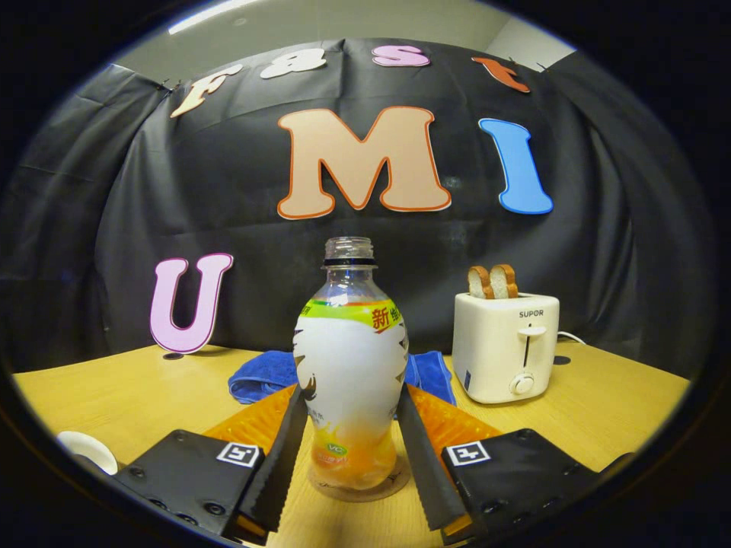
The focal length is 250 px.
The actual distance between the spot at pixel 448,315 and the spot at pixel 429,251 is close to 6.4 inches.
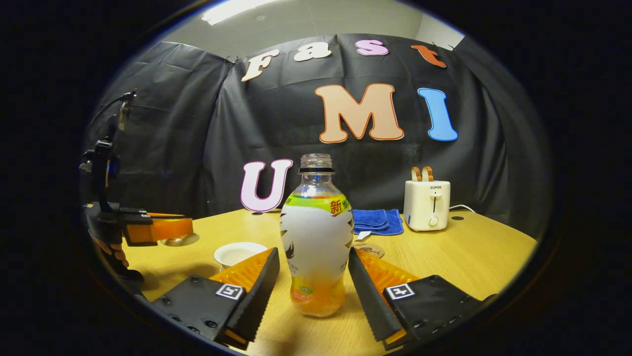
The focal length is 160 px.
The actual distance between the spot at pixel 263,271 and the spot at pixel 337,290 is close to 3.3 inches.
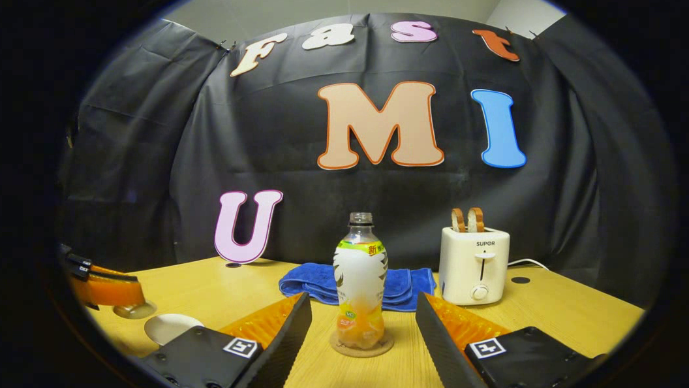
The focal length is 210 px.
The actual distance between the spot at pixel 193,170 and the spot at pixel 504,157 is close to 43.9 inches.
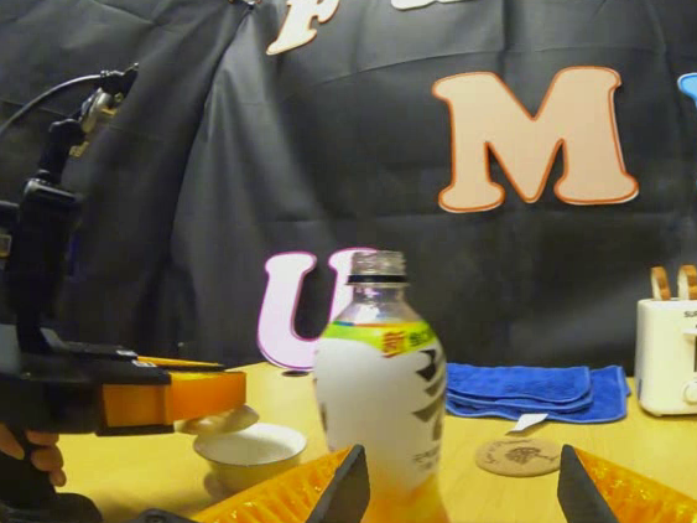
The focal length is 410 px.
The actual distance between the spot at pixel 431,0 and the spot at pixel 572,470 is close to 44.2 inches.
